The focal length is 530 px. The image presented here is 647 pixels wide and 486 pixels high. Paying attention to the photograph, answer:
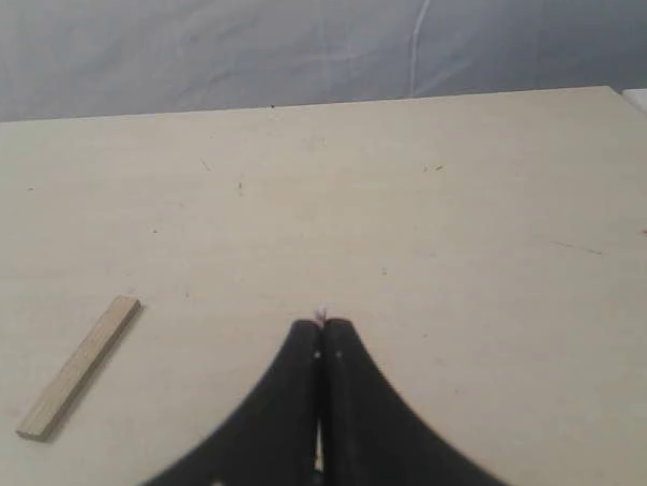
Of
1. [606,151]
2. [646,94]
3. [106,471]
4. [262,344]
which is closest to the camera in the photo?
[106,471]

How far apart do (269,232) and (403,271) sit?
0.124m

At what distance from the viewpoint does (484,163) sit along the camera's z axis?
0.533m

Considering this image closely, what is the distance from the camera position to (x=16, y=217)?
495mm

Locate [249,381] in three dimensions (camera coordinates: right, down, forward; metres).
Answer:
(-0.046, 0.086, 0.334)

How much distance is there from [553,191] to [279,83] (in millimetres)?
468

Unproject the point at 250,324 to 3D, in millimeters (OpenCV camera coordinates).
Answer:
(-51, 57, 372)

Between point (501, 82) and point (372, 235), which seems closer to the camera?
point (372, 235)

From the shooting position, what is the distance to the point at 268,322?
0.373 metres

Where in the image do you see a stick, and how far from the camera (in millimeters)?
(79,366), 347 millimeters

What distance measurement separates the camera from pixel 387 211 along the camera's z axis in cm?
47.4

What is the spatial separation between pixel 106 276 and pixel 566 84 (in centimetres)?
71.0

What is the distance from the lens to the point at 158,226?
473 mm

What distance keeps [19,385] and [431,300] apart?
27.6 centimetres

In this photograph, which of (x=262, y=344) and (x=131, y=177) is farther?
(x=131, y=177)

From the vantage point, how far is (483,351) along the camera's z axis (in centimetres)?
34.4

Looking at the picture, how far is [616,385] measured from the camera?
0.319 m

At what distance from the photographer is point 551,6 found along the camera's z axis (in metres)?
0.730
